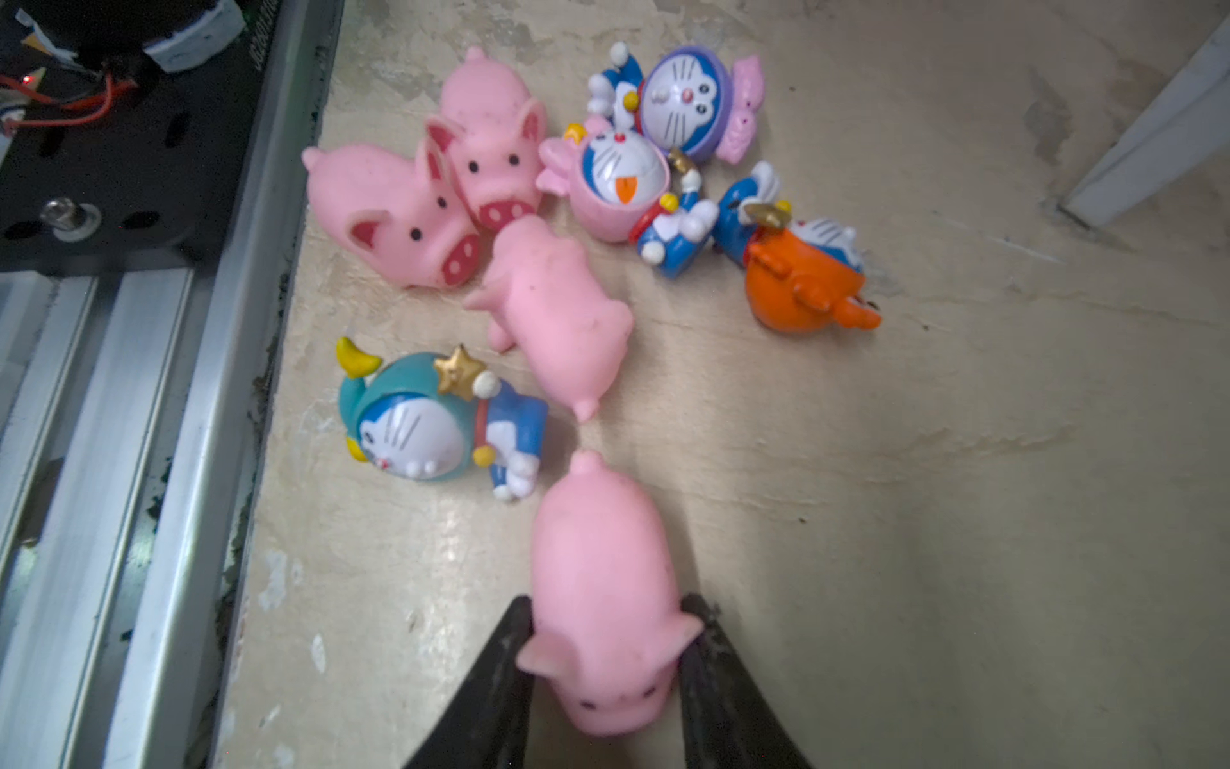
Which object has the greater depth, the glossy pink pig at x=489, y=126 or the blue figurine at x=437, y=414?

the glossy pink pig

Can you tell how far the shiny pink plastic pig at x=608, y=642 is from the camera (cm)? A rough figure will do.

8cm

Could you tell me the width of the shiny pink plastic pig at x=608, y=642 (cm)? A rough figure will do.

3cm

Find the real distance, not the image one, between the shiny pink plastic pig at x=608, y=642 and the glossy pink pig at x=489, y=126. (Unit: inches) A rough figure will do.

5in

